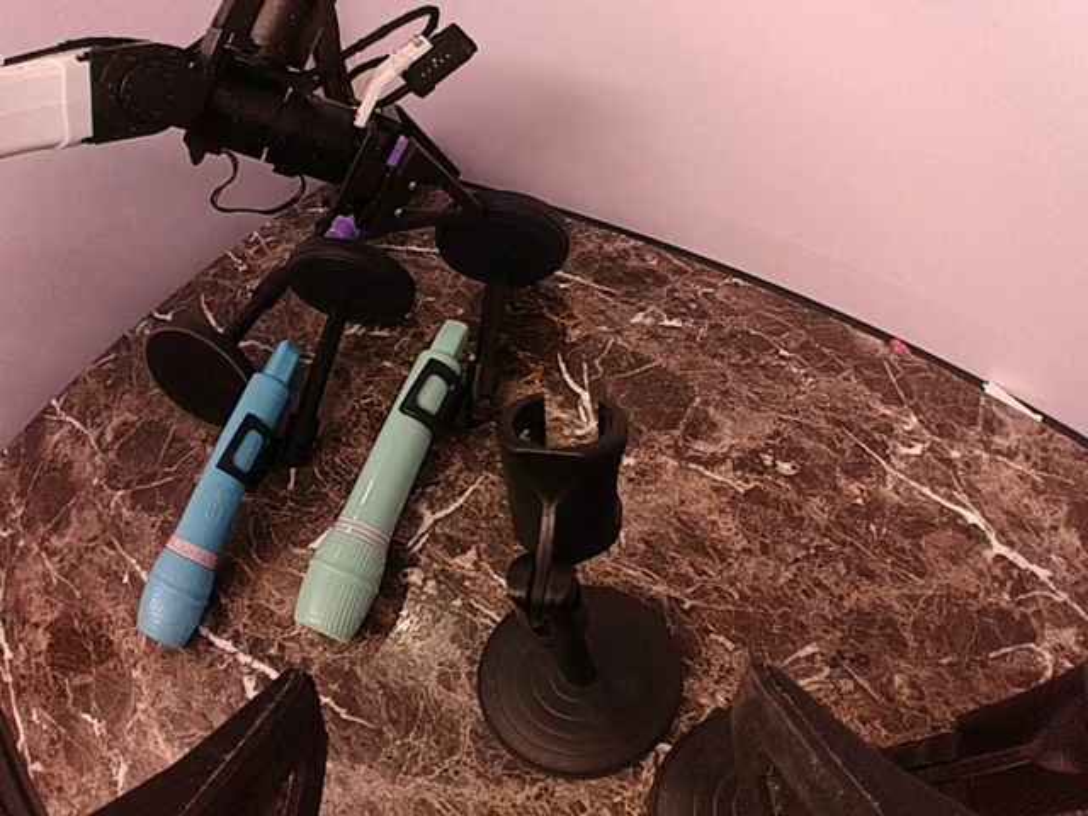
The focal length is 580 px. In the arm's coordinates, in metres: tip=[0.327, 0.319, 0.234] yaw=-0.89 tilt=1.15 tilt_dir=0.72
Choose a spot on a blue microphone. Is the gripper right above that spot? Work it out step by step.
Blue microphone: pixel (175, 599)
Where the gripper would land: (566, 782)
Gap right in the image ≈ -0.242 m
Gap up in the image ≈ 0.088 m
Image right, in the arm's axes = (cos(yaw), sin(yaw)) = (cos(-0.89), sin(-0.89)) = (0.629, -0.777)
Image up, in the arm's axes = (-sin(yaw), cos(yaw)) = (0.777, 0.629)
Move = gap right * image right + gap up * image up = -0.242 * (0.629, -0.777) + 0.088 * (0.777, 0.629) = (-0.084, 0.243) m
Target = tip + move = (0.327, 0.319) + (-0.084, 0.243) = (0.243, 0.562) m
Length of the move = sqrt((-0.084)^2 + 0.243^2) = 0.257 m
Lined up (within 0.02 m)? 0.257 >= 0.02, so no
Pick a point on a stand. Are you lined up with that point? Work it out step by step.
Stand: pixel (580, 680)
Where the gripper would land: (566, 782)
Gap right in the image ≈ 0.010 m
Gap up in the image ≈ 0.050 m
Image right, in the arm's axes = (cos(yaw), sin(yaw)) = (cos(-0.89), sin(-0.89)) = (0.629, -0.777)
Image up, in the arm's axes = (-sin(yaw), cos(yaw)) = (0.777, 0.629)
Move = gap right * image right + gap up * image up = 0.010 * (0.629, -0.777) + 0.050 * (0.777, 0.629) = (0.045, 0.024) m
Target = tip + move = (0.327, 0.319) + (0.045, 0.024) = (0.372, 0.343) m
Length of the move = sqrt(0.045^2 + 0.024^2) = 0.051 m
Lined up (within 0.02 m)? 0.051 >= 0.02, so no
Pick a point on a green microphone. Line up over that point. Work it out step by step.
Green microphone: pixel (345, 570)
Where the gripper would land: (566, 782)
Gap right in the image ≈ -0.121 m
Gap up in the image ≈ 0.112 m
Image right, in the arm's axes = (cos(yaw), sin(yaw)) = (cos(-0.89), sin(-0.89)) = (0.629, -0.777)
Image up, in the arm's axes = (-sin(yaw), cos(yaw)) = (0.777, 0.629)
Move = gap right * image right + gap up * image up = -0.121 * (0.629, -0.777) + 0.112 * (0.777, 0.629) = (0.011, 0.164) m
Target = tip + move = (0.327, 0.319) + (0.011, 0.164) = (0.338, 0.483) m
Length of the move = sqrt(0.011^2 + 0.164^2) = 0.164 m
Already lined up (within 0.02 m)? 0.164 >= 0.02, so no
